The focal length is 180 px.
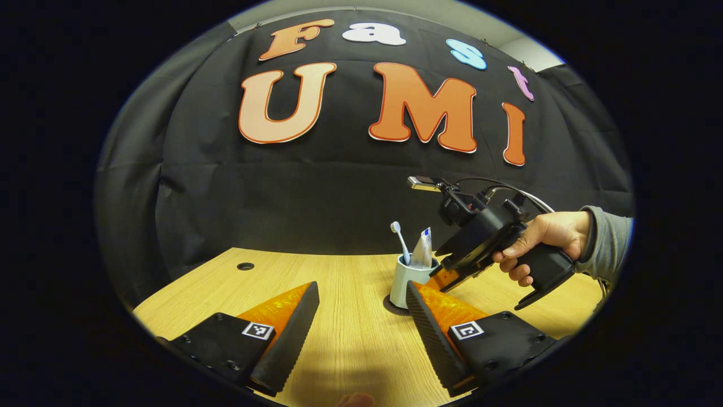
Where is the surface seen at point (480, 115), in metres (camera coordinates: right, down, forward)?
(0.435, -0.387, 0.470)

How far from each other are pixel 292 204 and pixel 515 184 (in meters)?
0.894

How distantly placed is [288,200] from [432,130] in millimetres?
493

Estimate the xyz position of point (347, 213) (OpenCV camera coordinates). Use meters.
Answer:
(-0.043, 0.017, 0.535)

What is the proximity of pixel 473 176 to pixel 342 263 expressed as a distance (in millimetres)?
558

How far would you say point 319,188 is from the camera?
0.498 metres

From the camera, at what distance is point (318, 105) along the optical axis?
41.0 centimetres

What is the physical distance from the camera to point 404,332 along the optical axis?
24.6cm

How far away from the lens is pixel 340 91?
0.408 m

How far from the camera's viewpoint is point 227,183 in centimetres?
46.6

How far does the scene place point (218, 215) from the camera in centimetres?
49.6

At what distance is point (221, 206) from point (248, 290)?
358mm

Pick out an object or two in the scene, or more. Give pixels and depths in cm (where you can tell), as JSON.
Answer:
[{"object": "loaded cup", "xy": [404, 281]}, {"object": "wooden desktop", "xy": [339, 338], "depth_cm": 22.7}, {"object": "coaster", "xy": [392, 306], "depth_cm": 32.9}]

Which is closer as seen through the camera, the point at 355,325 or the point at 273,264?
the point at 355,325

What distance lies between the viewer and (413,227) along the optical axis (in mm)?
584

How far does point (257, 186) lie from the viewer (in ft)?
1.570

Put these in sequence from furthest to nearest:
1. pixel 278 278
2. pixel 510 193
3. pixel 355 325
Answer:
pixel 510 193 → pixel 278 278 → pixel 355 325

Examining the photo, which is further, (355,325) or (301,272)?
(301,272)
